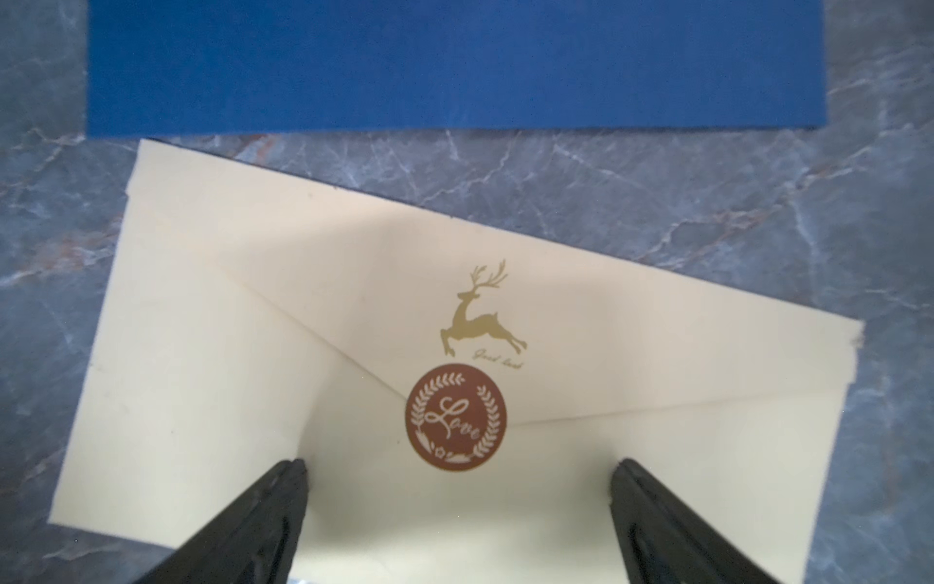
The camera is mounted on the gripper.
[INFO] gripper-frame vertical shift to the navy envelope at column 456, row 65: up by 10 cm
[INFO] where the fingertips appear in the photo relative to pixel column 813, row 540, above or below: above
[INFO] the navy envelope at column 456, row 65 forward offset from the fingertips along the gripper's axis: 5 cm
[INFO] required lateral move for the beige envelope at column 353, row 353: left
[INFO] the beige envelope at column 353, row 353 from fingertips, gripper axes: left by 3 cm, up by 3 cm, forward by 2 cm
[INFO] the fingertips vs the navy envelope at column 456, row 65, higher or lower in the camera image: lower
